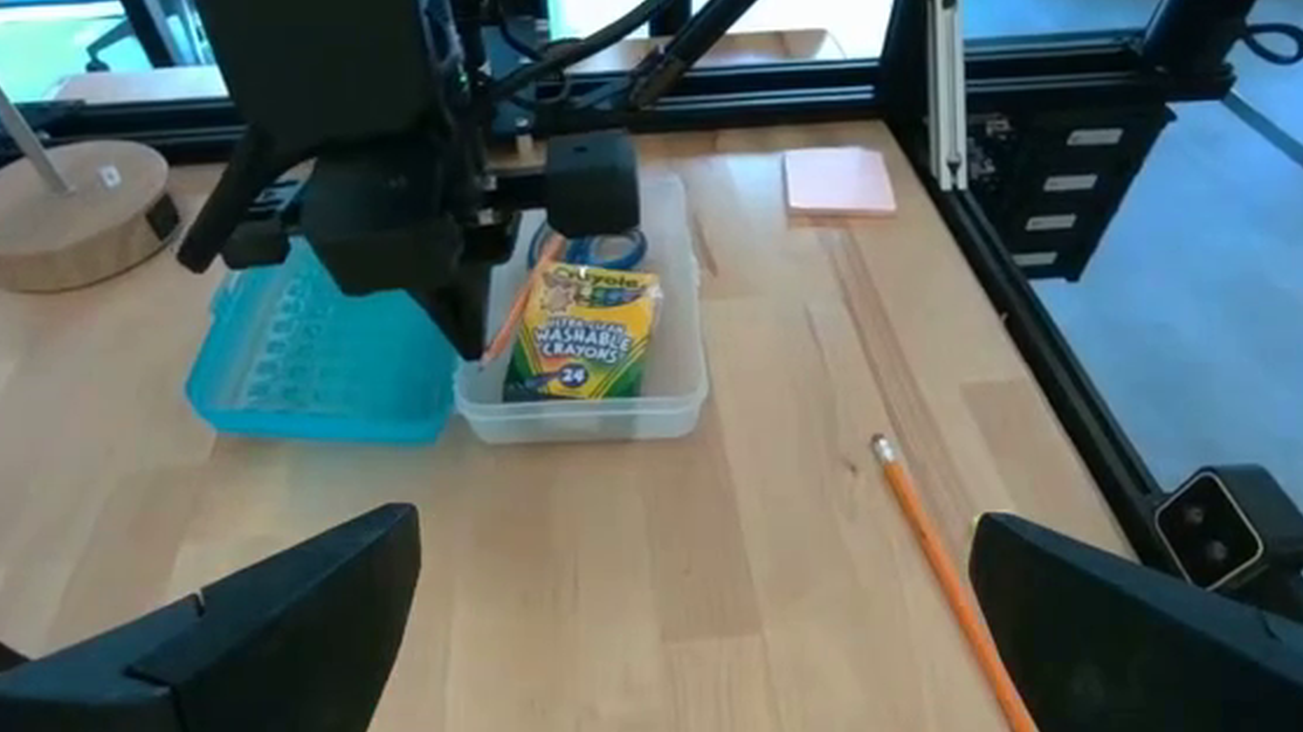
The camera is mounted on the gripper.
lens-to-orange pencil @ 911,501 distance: 380 mm
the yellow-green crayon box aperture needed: 72 mm
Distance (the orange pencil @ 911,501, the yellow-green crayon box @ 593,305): 200 mm
